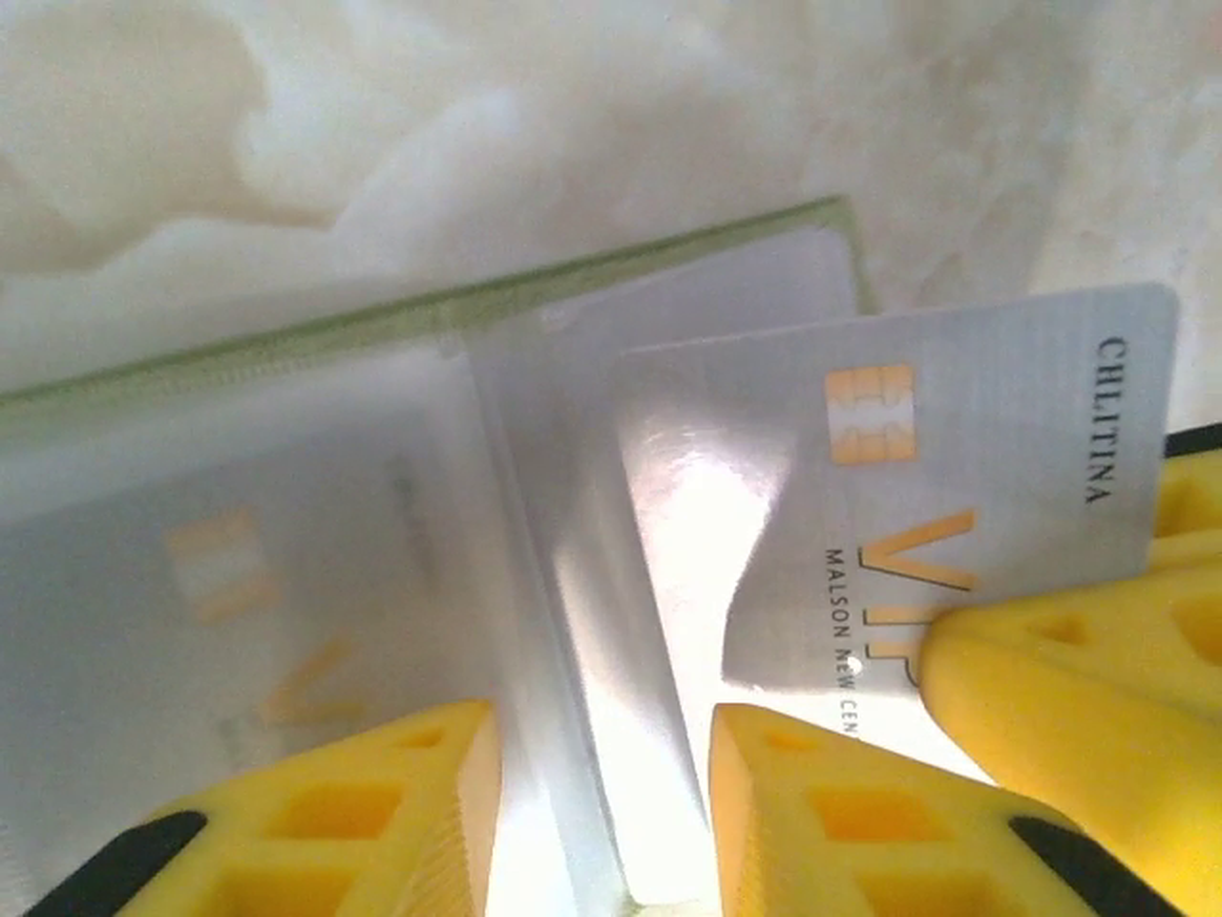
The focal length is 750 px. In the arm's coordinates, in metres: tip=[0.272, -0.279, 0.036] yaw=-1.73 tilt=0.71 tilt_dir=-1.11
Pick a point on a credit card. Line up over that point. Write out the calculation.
Credit card: pixel (955, 440)
Spot straight below the gripper: (525, 689)
Error right in the picture: about 0.026 m
Error up in the picture: about 0.038 m
Picture right, in the arm's axes = (cos(yaw), sin(yaw)) = (cos(-1.73), sin(-1.73)) = (-0.159, -0.987)
Picture up, in the arm's axes = (-sin(yaw), cos(yaw)) = (0.987, -0.159)
Move = error right * picture right + error up * picture up = 0.026 * (-0.159, -0.987) + 0.038 * (0.987, -0.159) = (0.033, -0.032) m
Goal = tip + move = (0.272, -0.279) + (0.033, -0.032) = (0.305, -0.311) m
Length of the move = sqrt(0.033^2 + (-0.032)^2) = 0.046 m
Lined up before moving (within 0.02 m)? 0.046 >= 0.02, so no
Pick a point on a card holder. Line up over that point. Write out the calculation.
Card holder: pixel (545, 497)
Spot straight below the gripper: (525, 689)
Error right in the picture: about 0.004 m
Error up in the picture: about 0.028 m
Picture right, in the arm's axes = (cos(yaw), sin(yaw)) = (cos(-1.73), sin(-1.73)) = (-0.159, -0.987)
Picture up, in the arm's axes = (-sin(yaw), cos(yaw)) = (0.987, -0.159)
Move = error right * picture right + error up * picture up = 0.004 * (-0.159, -0.987) + 0.028 * (0.987, -0.159) = (0.027, -0.008) m
Goal = tip + move = (0.272, -0.279) + (0.027, -0.008) = (0.299, -0.287) m
Length of the move = sqrt(0.027^2 + (-0.008)^2) = 0.028 m
Lined up before moving (within 0.02 m)? 0.028 >= 0.02, so no
